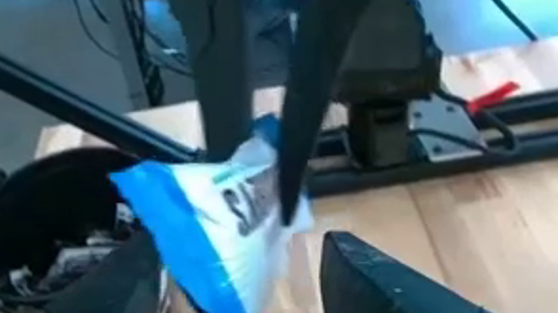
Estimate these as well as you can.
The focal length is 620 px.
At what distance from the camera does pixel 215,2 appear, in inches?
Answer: It's about 5.3in away.
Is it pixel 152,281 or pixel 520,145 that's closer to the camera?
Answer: Going with pixel 152,281.
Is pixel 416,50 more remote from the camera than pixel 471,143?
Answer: no
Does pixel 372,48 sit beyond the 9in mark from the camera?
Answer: yes
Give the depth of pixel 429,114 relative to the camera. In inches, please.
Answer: Pixel 429,114 sits about 23.3in away.
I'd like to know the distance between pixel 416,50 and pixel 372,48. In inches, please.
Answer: Around 1.2in.
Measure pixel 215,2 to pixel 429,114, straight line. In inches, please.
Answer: Just about 18.9in.
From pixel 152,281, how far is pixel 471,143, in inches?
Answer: 20.1in
